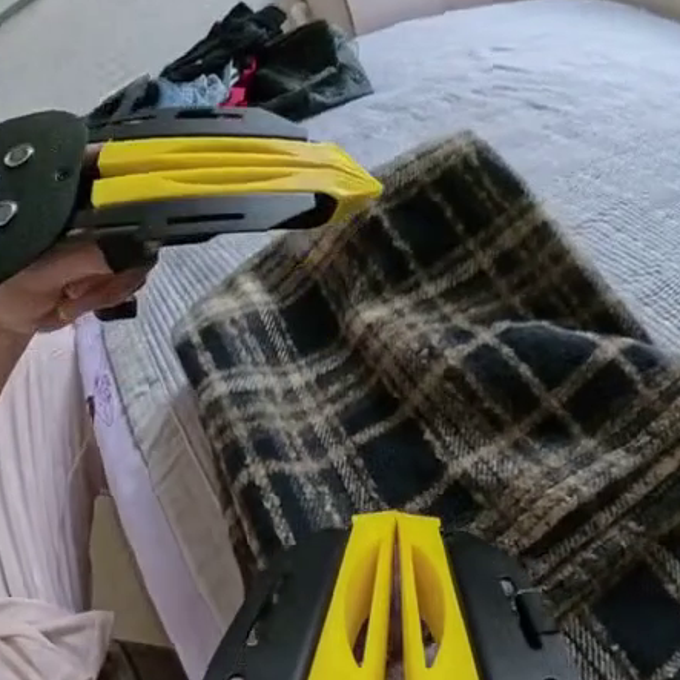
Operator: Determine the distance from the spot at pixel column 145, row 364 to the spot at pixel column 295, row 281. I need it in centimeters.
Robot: About 17.1 centimeters.
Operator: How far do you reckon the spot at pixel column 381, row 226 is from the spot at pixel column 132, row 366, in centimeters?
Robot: approx 25.3 centimeters
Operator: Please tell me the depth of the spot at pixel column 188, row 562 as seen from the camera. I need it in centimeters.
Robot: 23.9 centimeters from the camera.
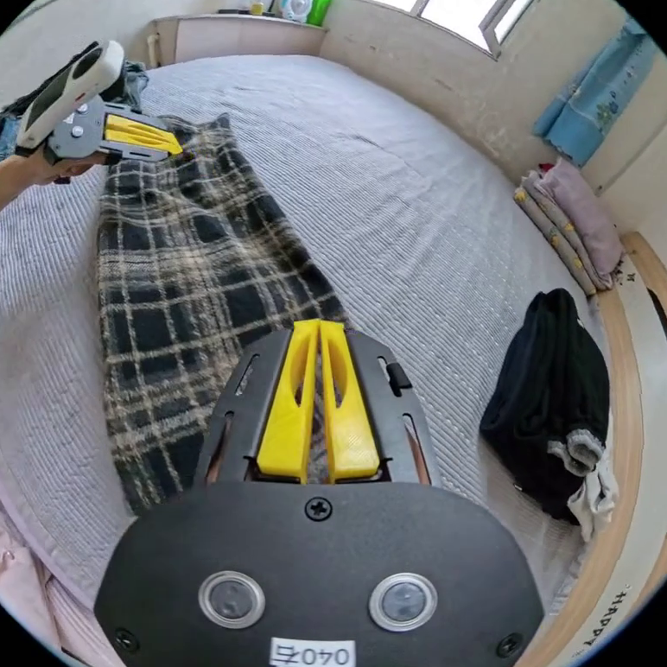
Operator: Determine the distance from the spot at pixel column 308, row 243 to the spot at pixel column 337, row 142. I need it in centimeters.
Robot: About 34.6 centimeters.
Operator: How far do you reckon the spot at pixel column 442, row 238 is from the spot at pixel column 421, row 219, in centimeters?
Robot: approx 5.6 centimeters
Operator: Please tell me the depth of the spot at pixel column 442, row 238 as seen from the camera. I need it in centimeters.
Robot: 42.3 centimeters from the camera.
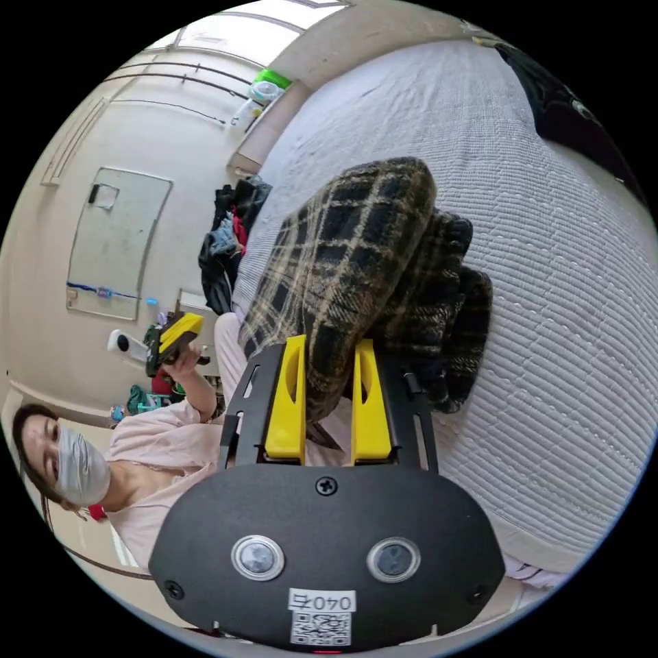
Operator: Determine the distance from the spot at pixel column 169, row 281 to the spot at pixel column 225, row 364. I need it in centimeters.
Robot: About 126.2 centimeters.
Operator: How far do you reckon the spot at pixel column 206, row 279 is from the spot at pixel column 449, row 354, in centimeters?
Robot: approx 81.5 centimeters
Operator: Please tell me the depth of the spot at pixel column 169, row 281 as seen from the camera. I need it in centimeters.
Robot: 117.5 centimeters from the camera.
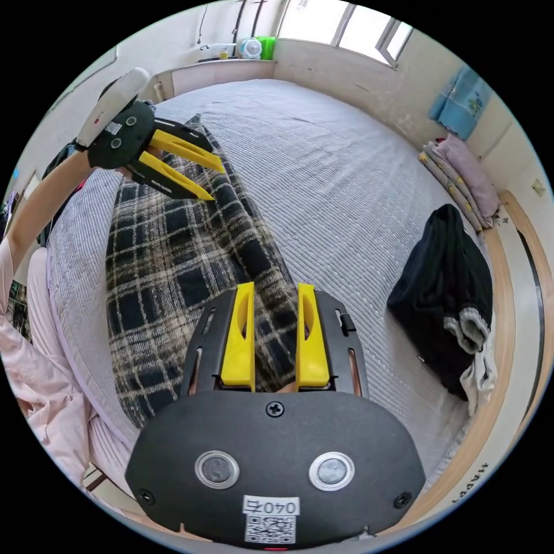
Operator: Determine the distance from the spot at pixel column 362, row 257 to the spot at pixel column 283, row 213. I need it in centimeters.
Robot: About 15.1 centimeters.
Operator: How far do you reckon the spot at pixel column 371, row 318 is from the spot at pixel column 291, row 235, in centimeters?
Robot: approx 17.7 centimeters
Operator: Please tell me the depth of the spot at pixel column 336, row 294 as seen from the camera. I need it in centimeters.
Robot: 21.9 centimeters from the camera.
